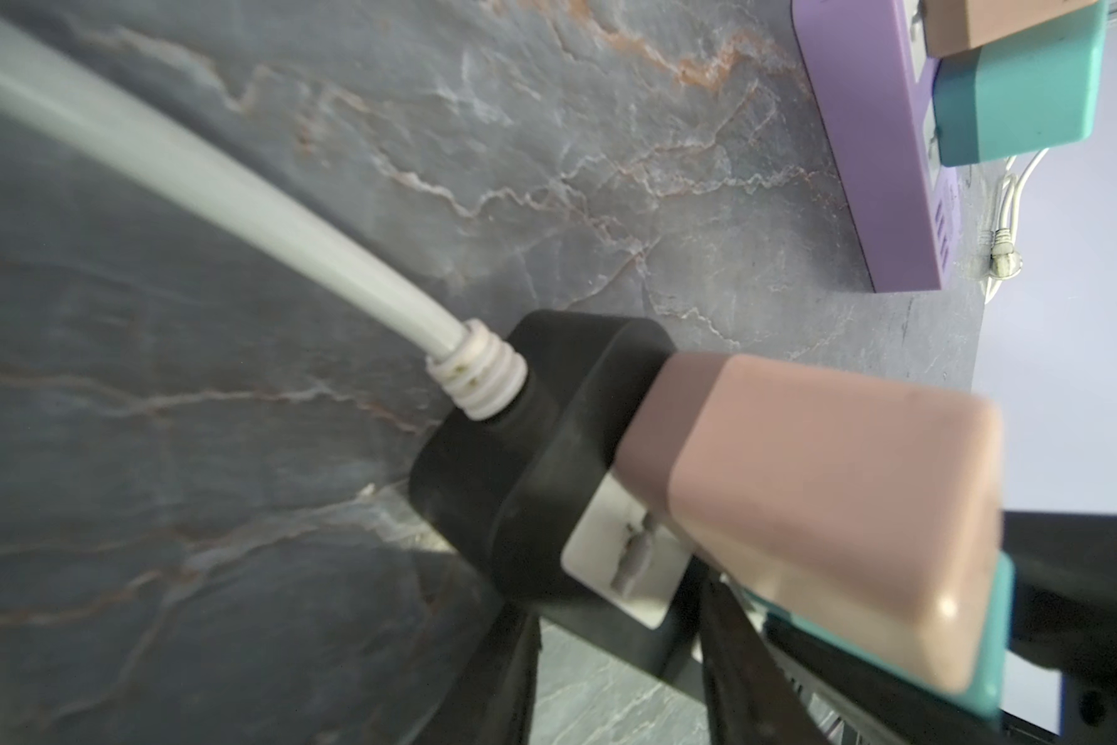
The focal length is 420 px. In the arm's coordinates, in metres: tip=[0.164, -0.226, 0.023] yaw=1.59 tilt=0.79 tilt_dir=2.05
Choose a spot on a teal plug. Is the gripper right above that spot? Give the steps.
Teal plug: at (1013, 92)
Spot straight below the gripper: (606, 615)
Error right in the image: about 0.171 m
Error up in the image: about 0.137 m
Image right, in the arm's axes = (cos(yaw), sin(yaw)) = (cos(1.59), sin(1.59)) = (-0.019, 1.000)
Image up, in the arm's axes = (-sin(yaw), cos(yaw)) = (-1.000, -0.019)
Move = error right * image right + error up * image up = 0.171 * (-0.019, 1.000) + 0.137 * (-1.000, -0.019) = (-0.140, 0.168) m
New position = tip + move = (0.164, -0.226) + (-0.140, 0.168) = (0.024, -0.058) m
Distance to move = sqrt((-0.140)^2 + 0.168^2) = 0.219 m
Lined up (within 0.02 m)? 0.219 >= 0.02, so no
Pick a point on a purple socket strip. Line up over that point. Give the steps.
Purple socket strip: at (872, 69)
Spot straight below the gripper: (606, 615)
Error right in the image: about 0.126 m
Error up in the image: about 0.143 m
Image right, in the arm's axes = (cos(yaw), sin(yaw)) = (cos(1.59), sin(1.59)) = (-0.019, 1.000)
Image up, in the arm's axes = (-sin(yaw), cos(yaw)) = (-1.000, -0.019)
Move = error right * image right + error up * image up = 0.126 * (-0.019, 1.000) + 0.143 * (-1.000, -0.019) = (-0.145, 0.123) m
New position = tip + move = (0.164, -0.226) + (-0.145, 0.123) = (0.019, -0.103) m
Distance to move = sqrt((-0.145)^2 + 0.123^2) = 0.190 m
Lined up before moving (within 0.02 m)? 0.190 >= 0.02, so no
